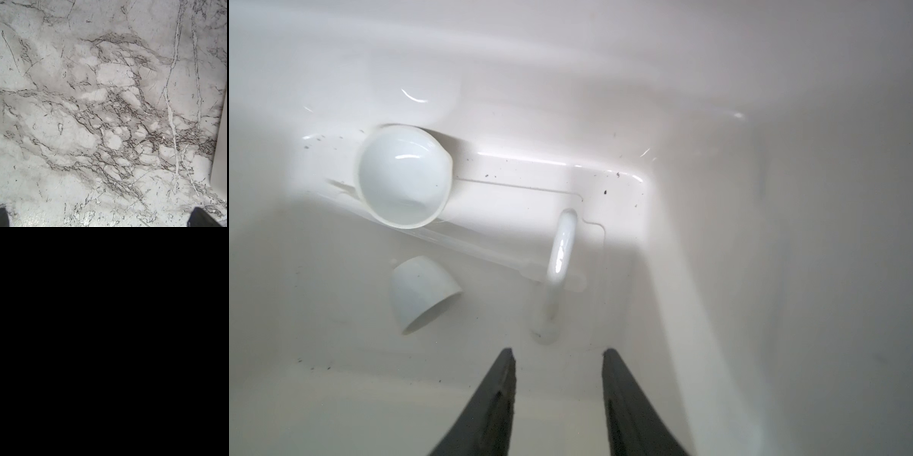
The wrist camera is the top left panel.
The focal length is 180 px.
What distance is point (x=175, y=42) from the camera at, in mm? About 302 millimeters.
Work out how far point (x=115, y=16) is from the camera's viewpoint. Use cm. About 29 centimeters from the camera.
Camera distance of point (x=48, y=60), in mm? Roughly 266 millimeters from the viewpoint.
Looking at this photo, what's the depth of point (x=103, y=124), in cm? It's roughly 28 centimeters from the lens.
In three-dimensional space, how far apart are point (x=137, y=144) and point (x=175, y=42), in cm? Close to 16 centimeters.
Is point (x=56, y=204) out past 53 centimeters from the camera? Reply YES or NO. NO
